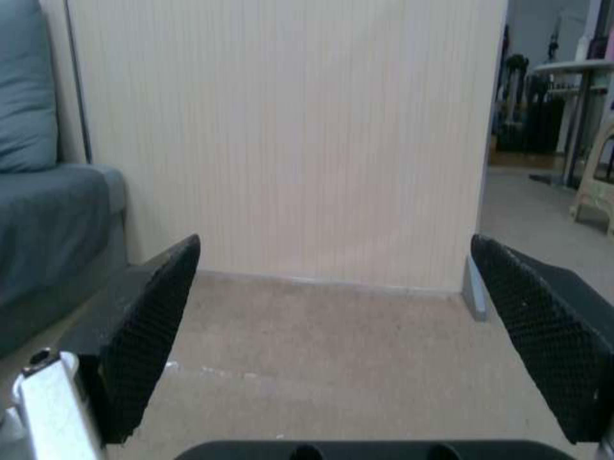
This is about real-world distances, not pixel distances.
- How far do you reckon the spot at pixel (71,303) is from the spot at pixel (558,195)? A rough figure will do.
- About 112 in
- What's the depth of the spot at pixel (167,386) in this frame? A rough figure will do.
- About 27 in
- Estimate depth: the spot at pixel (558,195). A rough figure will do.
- About 87 in
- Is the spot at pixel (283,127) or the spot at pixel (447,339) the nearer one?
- The spot at pixel (447,339)
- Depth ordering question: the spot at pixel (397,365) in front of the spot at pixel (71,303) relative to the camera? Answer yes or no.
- Yes
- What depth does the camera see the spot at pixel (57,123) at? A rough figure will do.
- About 42 in
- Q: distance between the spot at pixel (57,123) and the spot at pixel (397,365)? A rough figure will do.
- About 48 in
